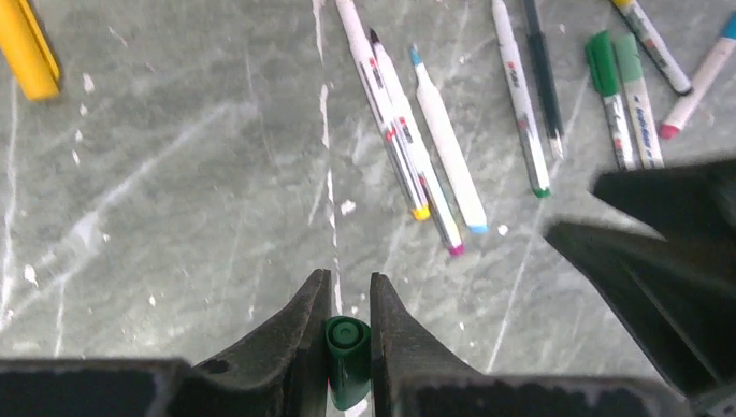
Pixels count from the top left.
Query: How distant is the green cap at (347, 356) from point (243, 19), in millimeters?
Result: Just about 163mm.
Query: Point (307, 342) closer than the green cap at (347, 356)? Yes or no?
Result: Yes
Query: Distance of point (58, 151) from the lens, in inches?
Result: I'd estimate 7.4in.
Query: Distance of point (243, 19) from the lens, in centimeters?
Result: Roughly 21.0cm.
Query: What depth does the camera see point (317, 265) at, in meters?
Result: The depth is 0.249m.
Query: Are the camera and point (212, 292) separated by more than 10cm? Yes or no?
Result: Yes
